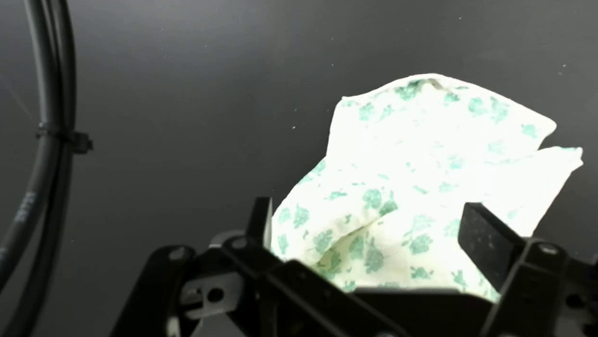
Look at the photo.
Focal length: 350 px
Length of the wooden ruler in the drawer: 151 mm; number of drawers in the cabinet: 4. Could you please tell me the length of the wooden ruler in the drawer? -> The wooden ruler in the drawer is 151 mm long.
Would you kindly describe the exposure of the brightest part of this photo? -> Overexposed and washed out.
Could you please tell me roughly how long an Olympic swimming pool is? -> 50 metres.
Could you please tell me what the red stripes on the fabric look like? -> The fabric has no red stripes; it is pale with a green leafy or floral-looking print.
What's the distance to the cloth @ (434, 165) from the camera position? Use a full sentence. -> The estimated depth of the cloth @ (434, 165) from the camera is 23.3 centimetres.
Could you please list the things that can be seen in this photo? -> A patterned cloth, a dark surface, black cables with a tie around them, and parts of a black gripper are in view.
